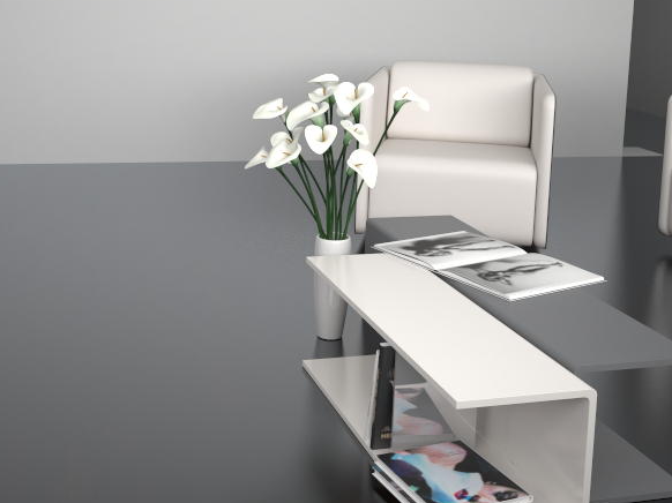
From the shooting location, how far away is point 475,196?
4.01 metres

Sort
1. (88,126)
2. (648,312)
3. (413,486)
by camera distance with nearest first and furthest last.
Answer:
(413,486), (648,312), (88,126)

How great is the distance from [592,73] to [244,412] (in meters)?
4.38

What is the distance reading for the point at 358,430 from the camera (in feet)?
8.26

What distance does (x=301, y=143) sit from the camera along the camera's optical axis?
5.90 m

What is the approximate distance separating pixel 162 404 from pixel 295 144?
806 mm

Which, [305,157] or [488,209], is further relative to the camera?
[305,157]

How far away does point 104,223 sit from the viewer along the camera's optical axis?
434 centimetres

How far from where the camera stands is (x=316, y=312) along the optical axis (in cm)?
312

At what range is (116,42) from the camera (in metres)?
5.45

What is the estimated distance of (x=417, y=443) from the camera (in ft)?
7.90

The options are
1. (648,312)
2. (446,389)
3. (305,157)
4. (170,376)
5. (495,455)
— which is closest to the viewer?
(446,389)

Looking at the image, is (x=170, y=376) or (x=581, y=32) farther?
(x=581, y=32)

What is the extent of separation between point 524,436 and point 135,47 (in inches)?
150

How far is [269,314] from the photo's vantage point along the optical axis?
333 centimetres

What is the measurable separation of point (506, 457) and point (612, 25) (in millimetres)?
4470

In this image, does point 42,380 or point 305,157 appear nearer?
point 42,380

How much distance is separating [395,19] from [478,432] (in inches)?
148

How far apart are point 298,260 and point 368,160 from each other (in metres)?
1.15

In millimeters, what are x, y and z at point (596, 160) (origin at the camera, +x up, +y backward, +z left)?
(561, -6316, -1597)

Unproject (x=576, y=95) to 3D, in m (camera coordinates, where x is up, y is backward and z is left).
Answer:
(0.97, -6.31, -1.49)

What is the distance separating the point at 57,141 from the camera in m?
5.51

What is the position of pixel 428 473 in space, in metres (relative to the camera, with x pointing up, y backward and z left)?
(-0.46, -2.26, -0.19)
